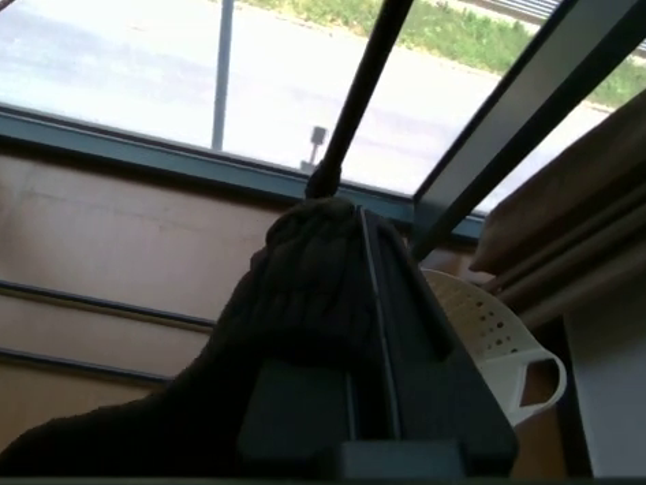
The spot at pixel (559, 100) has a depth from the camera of 33.1 inches.
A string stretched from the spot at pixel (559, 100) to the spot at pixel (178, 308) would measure 39.7 inches.
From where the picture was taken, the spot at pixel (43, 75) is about 47.2 inches away.
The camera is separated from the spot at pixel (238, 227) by 53.1 inches.
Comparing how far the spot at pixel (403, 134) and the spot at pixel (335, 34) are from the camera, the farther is the spot at pixel (403, 134).
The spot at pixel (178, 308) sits 46.5 inches from the camera.
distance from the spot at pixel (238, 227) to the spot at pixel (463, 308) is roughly 27.2 inches
